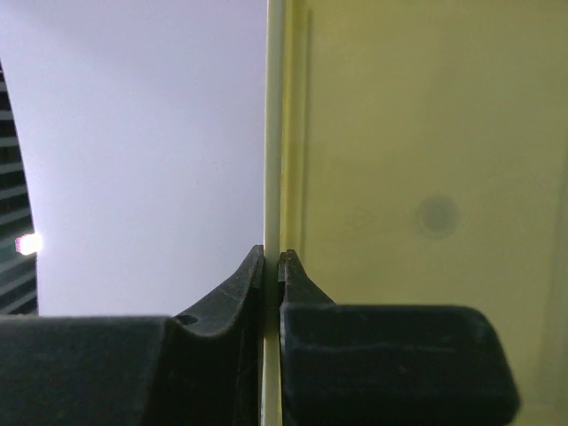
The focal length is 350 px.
How far apart, point to point, are the spot at pixel (122, 292) and the spot at pixel (127, 218), in cm? Number only. 18.5
Depth of the spot at pixel (145, 201) minus depth of the spot at pixel (351, 114), in cm? Number only. 49.0
Which object lies further away from the lens, the spot at pixel (43, 113) or the spot at pixel (374, 22)? spot at pixel (43, 113)
Camera distance of the spot at pixel (127, 218), in cm? Number only. 71.4
Can you tell how far the spot at pixel (101, 25) is from the camera, in cm? Number only. 59.8
How far away does the spot at pixel (122, 292) sit from the point where this was shot, in cm? Number only. 78.1
How far is the spot at pixel (145, 201) located from the spot at pixel (101, 25), in cm? Number only. 32.0
